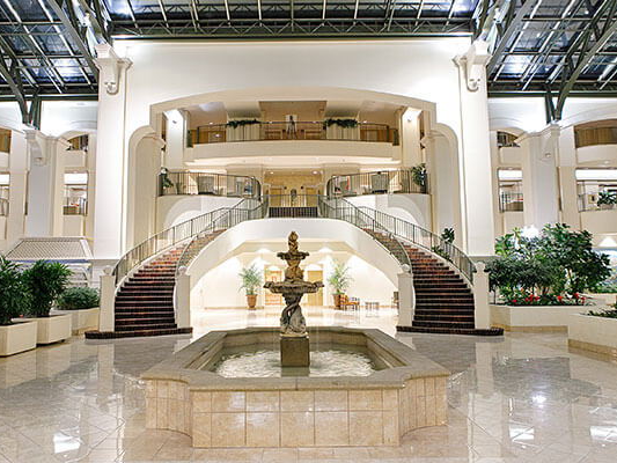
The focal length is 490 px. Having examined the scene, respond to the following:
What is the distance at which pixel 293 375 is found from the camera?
5841 mm

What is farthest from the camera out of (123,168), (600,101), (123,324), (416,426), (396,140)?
(396,140)

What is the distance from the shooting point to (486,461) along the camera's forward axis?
378 centimetres

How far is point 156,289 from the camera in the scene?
1397cm

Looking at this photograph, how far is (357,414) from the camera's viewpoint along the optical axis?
4.11m

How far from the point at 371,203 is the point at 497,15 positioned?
8366 millimetres

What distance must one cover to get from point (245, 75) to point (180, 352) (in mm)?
11533

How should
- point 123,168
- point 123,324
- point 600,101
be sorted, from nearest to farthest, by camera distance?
point 123,324 < point 123,168 < point 600,101

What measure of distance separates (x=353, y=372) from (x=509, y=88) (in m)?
15.5

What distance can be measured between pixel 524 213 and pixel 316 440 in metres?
17.8

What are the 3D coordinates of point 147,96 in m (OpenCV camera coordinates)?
(-5.10, -4.27, 15.49)

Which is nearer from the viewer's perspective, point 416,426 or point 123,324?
point 416,426

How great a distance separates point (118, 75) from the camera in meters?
15.4

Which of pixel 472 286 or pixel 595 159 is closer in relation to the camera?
pixel 472 286

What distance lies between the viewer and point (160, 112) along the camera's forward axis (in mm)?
16210

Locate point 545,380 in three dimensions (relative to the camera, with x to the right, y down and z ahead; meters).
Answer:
(3.23, 2.03, 6.81)

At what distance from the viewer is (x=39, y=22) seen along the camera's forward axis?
1416cm

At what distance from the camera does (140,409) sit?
5.31m

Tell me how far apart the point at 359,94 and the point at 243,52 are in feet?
12.7

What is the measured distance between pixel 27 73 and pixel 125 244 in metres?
7.20

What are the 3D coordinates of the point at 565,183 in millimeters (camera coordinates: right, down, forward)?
(11129, -2083, 21644)

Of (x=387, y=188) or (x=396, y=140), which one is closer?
(x=387, y=188)

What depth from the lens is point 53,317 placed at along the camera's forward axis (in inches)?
423
